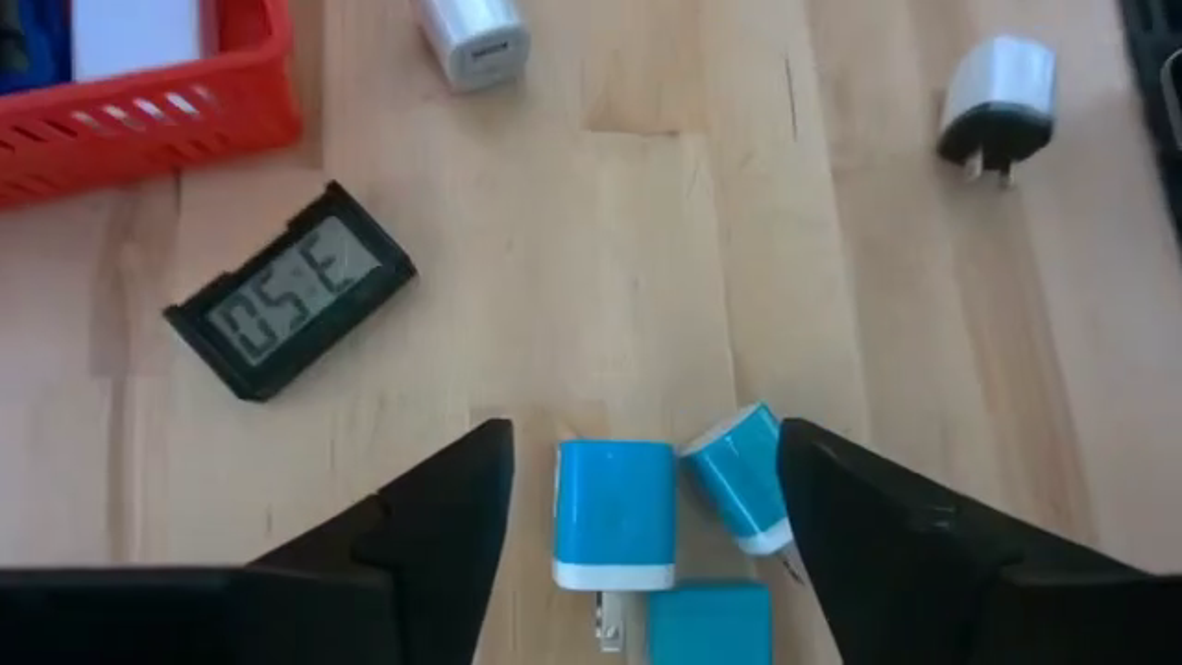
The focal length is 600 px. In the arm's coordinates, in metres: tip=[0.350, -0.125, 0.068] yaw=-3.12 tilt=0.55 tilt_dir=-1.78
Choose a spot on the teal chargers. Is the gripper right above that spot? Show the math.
Teal chargers: at (614, 512)
Going straight down, the gripper lands at: (608, 445)
Error right in the picture ≈ 0.001 m
Error up in the picture ≈ -0.017 m
Picture right, in the arm's axes = (cos(yaw), sin(yaw)) = (cos(-3.12), sin(-3.12)) = (-1.000, -0.022)
Picture up, in the arm's axes = (-sin(yaw), cos(yaw)) = (0.022, -1.000)
Move = error right * picture right + error up * picture up = 0.001 * (-1.000, -0.022) + (-0.017) * (0.022, -1.000) = (-0.001, 0.017) m
New position = tip + move = (0.350, -0.125) + (-0.001, 0.017) = (0.349, -0.108) m
Length of the move = sqrt((-0.001)^2 + 0.017^2) = 0.017 m
Lined up (within 0.02 m)? 0.017 < 0.02, so yes
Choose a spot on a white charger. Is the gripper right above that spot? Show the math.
White charger: at (471, 39)
Going straight down, the gripper lands at: (608, 445)
Error right in the picture ≈ -0.041 m
Error up in the picture ≈ 0.123 m
Picture right, in the arm's axes = (cos(yaw), sin(yaw)) = (cos(-3.12), sin(-3.12)) = (-1.000, -0.022)
Picture up, in the arm's axes = (-sin(yaw), cos(yaw)) = (0.022, -1.000)
Move = error right * picture right + error up * picture up = -0.041 * (-1.000, -0.022) + 0.123 * (0.022, -1.000) = (0.044, -0.122) m
New position = tip + move = (0.350, -0.125) + (0.044, -0.122) = (0.394, -0.247) m
Length of the move = sqrt(0.044^2 + (-0.122)^2) = 0.130 m
Lined up (within 0.02 m)? 0.130 >= 0.02, so no
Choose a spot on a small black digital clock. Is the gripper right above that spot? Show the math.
Small black digital clock: at (292, 314)
Going straight down, the gripper lands at: (608, 445)
Error right in the picture ≈ -0.091 m
Error up in the picture ≈ 0.038 m
Picture right, in the arm's axes = (cos(yaw), sin(yaw)) = (cos(-3.12), sin(-3.12)) = (-1.000, -0.022)
Picture up, in the arm's axes = (-sin(yaw), cos(yaw)) = (0.022, -1.000)
Move = error right * picture right + error up * picture up = -0.091 * (-1.000, -0.022) + 0.038 * (0.022, -1.000) = (0.092, -0.036) m
New position = tip + move = (0.350, -0.125) + (0.092, -0.036) = (0.442, -0.161) m
Length of the move = sqrt(0.092^2 + (-0.036)^2) = 0.099 m
Lined up (within 0.02 m)? 0.099 >= 0.02, so no
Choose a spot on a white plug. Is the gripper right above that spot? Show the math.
White plug: at (998, 100)
Going straight down, the gripper lands at: (608, 445)
Error right in the picture ≈ 0.137 m
Error up in the picture ≈ 0.116 m
Picture right, in the arm's axes = (cos(yaw), sin(yaw)) = (cos(-3.12), sin(-3.12)) = (-1.000, -0.022)
Picture up, in the arm's axes = (-sin(yaw), cos(yaw)) = (0.022, -1.000)
Move = error right * picture right + error up * picture up = 0.137 * (-1.000, -0.022) + 0.116 * (0.022, -1.000) = (-0.134, -0.119) m
New position = tip + move = (0.350, -0.125) + (-0.134, -0.119) = (0.216, -0.244) m
Length of the move = sqrt((-0.134)^2 + (-0.119)^2) = 0.179 m
Lined up (within 0.02 m)? 0.179 >= 0.02, so no
